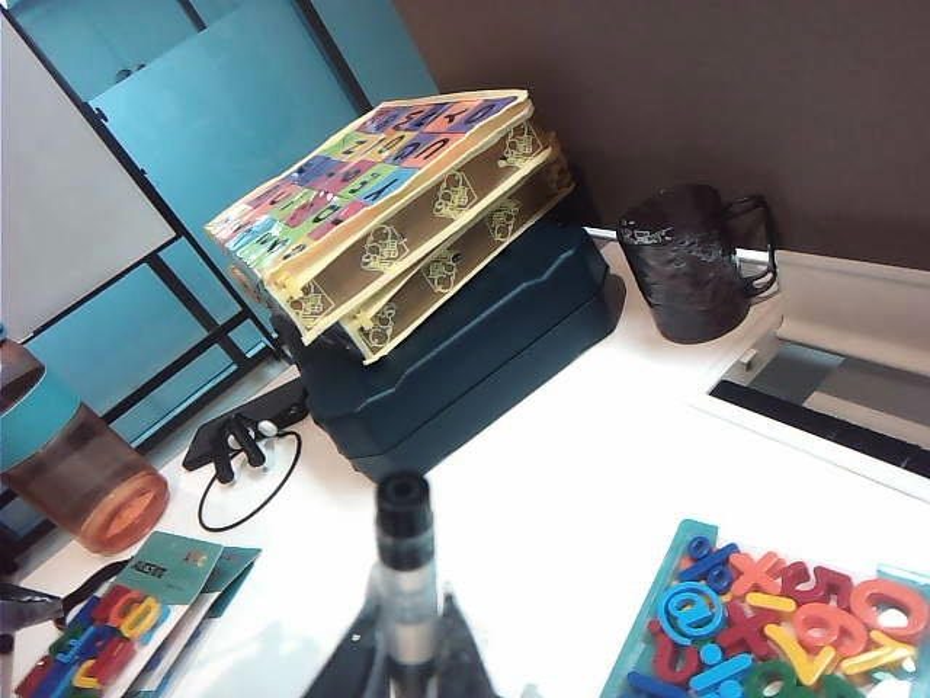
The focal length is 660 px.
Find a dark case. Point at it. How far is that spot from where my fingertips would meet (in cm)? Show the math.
Where the fingertips would meet: at (411, 604), depth ≈ 9.6 cm
Dark case: at (547, 298), depth ≈ 53.5 cm
Forward = object depth - fingertip depth = 53.5 - 9.6 = 43.9 cm
Right of the fingertips ≈ 6.9 cm
Down from the fingertips ≈ -7.6 cm
Total distance = sqrt(forward^2 + right^2 + down^2) = sqrt(43.9^2 + 6.9^2 + (-7.6)^2) = 45.1 cm
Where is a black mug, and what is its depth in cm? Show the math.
Location: (676, 239)
Edges: (677, 186), (737, 325)
Apparent span = sqrt((737 - 677)^2 + (325 - 186)^2) = 151 px
True span ≈ 11.5 cm
Depth = focal length * true span / apparent span = 660 * 11.5 / 151 = 50.3 cm
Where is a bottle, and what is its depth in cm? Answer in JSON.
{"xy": [66, 461], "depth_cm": 64.0}
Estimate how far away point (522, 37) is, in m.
0.553
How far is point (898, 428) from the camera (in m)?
0.381
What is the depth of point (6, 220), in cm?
203.0
